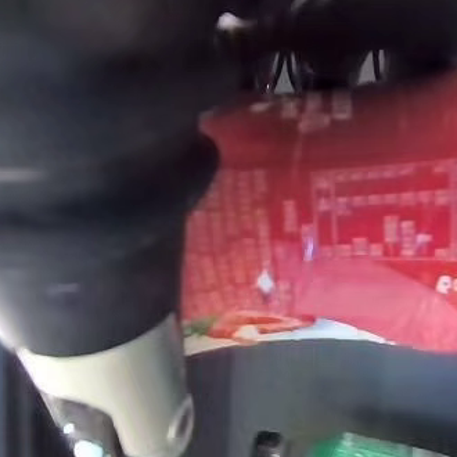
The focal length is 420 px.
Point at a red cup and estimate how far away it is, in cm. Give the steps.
Pixel: (367, 223)
Edge pixels: (350, 324), (366, 86)
Apparent span = sqrt((366 - 350)^2 + (324 - 86)^2) = 239 px
Actual span ≈ 4.8 cm
Depth = focal length * actual span / apparent span = 420 * 4.8 / 239 = 8.4 cm
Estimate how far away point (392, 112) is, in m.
0.08
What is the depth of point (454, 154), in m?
0.07
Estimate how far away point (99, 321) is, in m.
0.07
